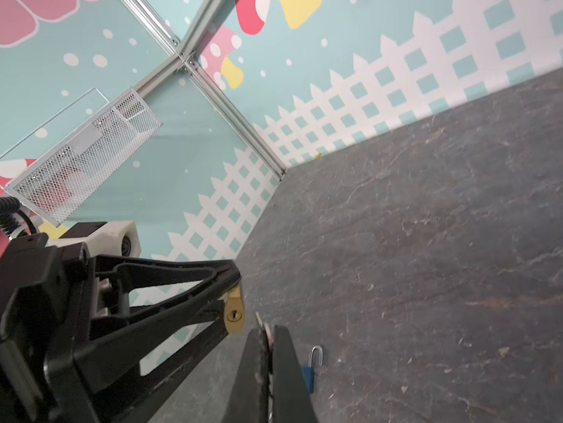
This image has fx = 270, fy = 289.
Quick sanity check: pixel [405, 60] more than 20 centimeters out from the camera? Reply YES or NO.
YES
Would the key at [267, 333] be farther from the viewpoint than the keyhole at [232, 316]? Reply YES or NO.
NO
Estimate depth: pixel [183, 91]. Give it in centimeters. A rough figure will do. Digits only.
72
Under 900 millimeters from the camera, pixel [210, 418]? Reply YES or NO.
YES
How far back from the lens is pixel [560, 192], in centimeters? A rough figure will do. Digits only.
28
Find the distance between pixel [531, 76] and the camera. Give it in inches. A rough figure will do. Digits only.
17
